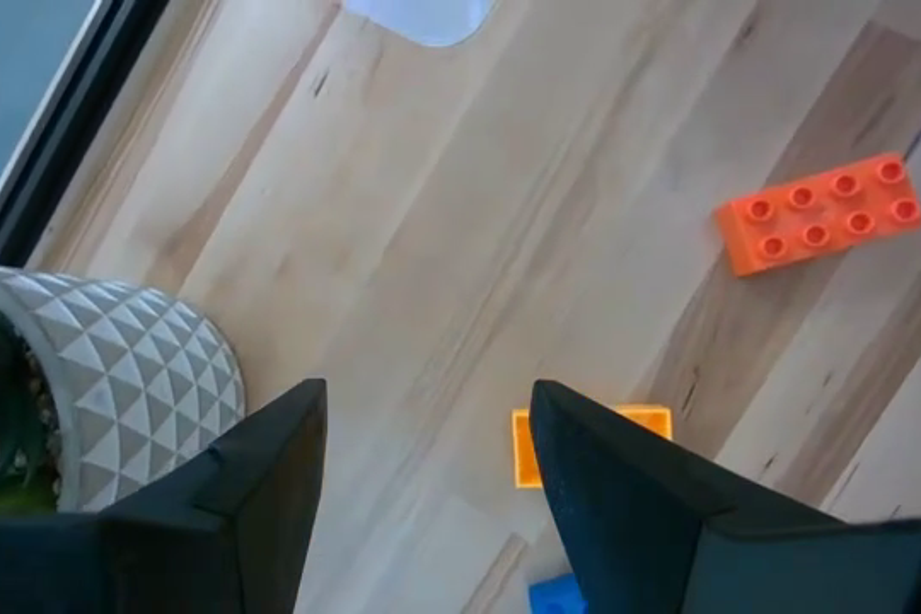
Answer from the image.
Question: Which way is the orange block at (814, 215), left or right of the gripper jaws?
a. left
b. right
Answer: b

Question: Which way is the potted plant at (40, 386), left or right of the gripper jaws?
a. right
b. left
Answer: b

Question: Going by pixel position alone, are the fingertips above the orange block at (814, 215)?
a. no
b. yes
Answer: a

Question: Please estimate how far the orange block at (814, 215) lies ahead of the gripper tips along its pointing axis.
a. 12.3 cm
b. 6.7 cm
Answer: a

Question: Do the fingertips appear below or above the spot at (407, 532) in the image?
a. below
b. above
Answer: b

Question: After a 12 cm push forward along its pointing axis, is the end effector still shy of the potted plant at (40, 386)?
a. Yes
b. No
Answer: b

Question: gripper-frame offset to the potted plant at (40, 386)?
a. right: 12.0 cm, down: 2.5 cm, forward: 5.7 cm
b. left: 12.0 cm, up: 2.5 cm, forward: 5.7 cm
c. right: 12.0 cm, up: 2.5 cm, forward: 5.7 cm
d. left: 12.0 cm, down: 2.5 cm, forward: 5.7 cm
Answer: d

